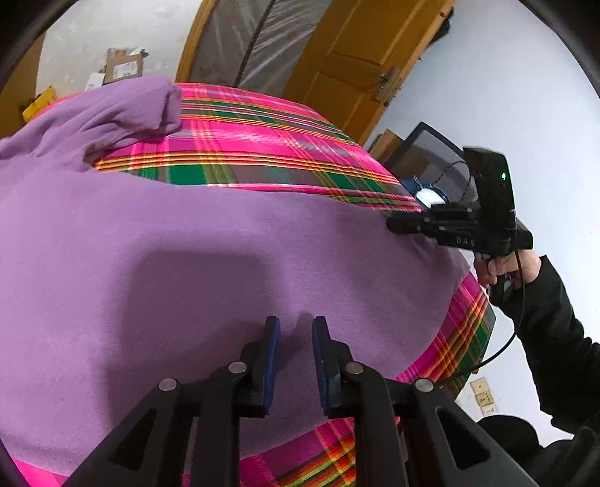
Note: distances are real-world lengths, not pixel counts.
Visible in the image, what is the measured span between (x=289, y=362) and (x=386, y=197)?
0.304m

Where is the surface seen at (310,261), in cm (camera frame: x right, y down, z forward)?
(0.9, -0.1, 17.4)

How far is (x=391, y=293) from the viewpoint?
18.9cm

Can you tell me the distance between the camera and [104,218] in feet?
0.365

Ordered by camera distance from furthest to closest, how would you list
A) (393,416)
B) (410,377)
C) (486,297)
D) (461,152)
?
(461,152) > (486,297) > (410,377) > (393,416)

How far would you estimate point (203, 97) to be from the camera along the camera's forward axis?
353 millimetres

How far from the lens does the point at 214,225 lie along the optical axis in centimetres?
15.2

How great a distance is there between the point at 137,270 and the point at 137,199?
0.059 m

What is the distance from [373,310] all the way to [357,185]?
212 millimetres

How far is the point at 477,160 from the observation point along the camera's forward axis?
0.555 ft

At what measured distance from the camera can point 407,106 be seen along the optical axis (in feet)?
2.875

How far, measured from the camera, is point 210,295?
124mm

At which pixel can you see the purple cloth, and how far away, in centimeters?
[187, 262], 12.8 centimeters

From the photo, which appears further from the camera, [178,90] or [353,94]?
[353,94]

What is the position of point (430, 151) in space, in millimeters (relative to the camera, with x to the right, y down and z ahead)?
(541, -452, 746)

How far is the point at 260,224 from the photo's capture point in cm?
17.1

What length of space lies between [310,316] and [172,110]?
0.260 m

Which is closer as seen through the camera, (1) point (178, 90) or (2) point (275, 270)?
(2) point (275, 270)
